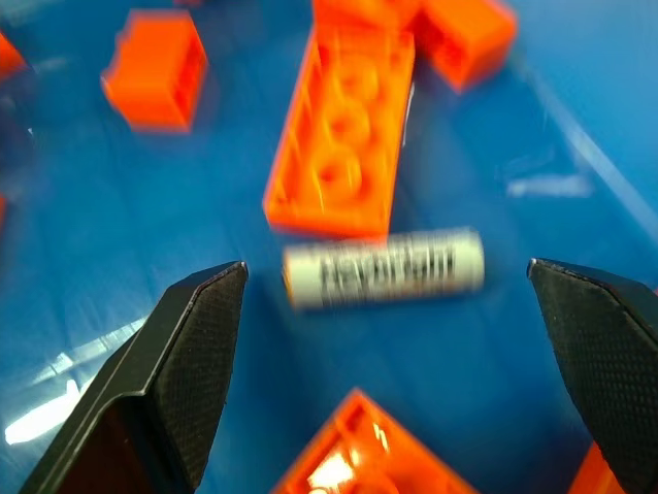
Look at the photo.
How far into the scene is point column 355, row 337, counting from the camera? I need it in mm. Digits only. 102
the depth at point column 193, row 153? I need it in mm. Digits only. 124
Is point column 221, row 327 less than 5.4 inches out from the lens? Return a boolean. True
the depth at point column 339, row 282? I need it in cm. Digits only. 9.4
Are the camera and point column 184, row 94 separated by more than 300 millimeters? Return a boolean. False
